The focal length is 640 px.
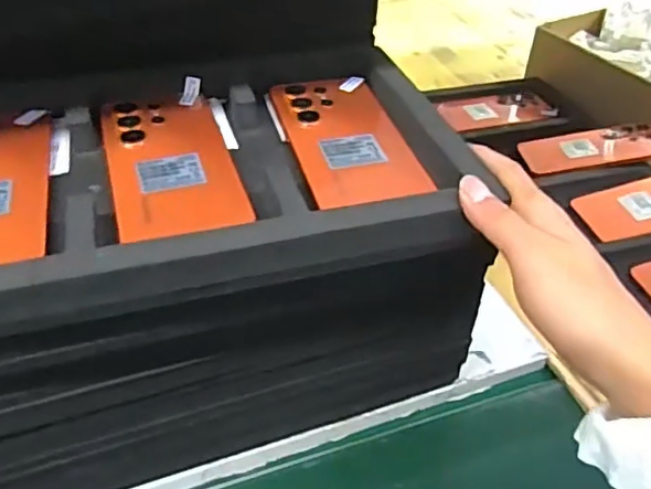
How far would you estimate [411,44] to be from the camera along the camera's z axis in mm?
1093

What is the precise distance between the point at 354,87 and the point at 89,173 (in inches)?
8.20

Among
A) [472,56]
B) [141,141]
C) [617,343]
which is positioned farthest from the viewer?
[472,56]

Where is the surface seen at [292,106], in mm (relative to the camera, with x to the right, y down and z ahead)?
(-24, -102, 470)

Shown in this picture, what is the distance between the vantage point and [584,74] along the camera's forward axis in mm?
861

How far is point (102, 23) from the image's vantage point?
57.3 cm

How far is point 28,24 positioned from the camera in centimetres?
53.2

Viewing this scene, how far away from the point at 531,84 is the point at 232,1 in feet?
1.614

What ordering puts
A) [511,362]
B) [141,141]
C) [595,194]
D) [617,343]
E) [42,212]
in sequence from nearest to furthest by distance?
1. [617,343]
2. [42,212]
3. [141,141]
4. [511,362]
5. [595,194]

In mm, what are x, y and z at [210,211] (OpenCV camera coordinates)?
(-68, -20, 381)

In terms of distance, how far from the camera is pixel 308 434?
1.678 ft

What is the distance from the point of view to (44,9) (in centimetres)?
53.8

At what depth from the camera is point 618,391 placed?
317 millimetres

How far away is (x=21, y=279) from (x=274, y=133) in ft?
0.679

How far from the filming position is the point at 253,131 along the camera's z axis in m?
0.463

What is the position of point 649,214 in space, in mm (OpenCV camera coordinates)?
(350, -33, 695)

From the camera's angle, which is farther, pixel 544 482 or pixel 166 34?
pixel 166 34

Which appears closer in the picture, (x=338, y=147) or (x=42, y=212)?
(x=42, y=212)

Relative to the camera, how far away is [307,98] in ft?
1.574

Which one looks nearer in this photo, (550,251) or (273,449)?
(550,251)

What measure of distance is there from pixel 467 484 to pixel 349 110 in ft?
0.979

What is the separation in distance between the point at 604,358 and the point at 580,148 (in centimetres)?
51.6

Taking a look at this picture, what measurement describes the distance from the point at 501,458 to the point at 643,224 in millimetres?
328
